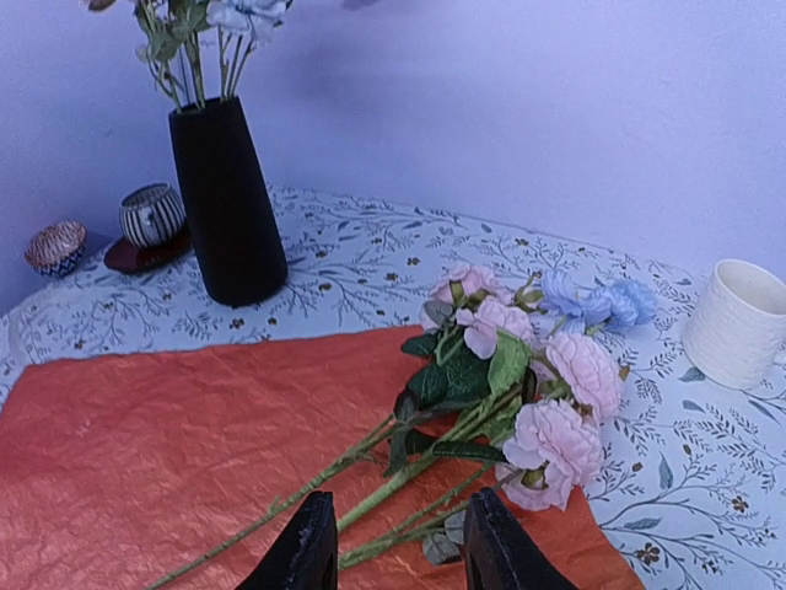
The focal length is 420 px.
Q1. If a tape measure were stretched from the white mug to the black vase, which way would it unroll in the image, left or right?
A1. Left

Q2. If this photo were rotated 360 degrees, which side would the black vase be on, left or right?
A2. Left

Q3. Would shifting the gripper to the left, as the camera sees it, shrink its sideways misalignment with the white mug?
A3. No

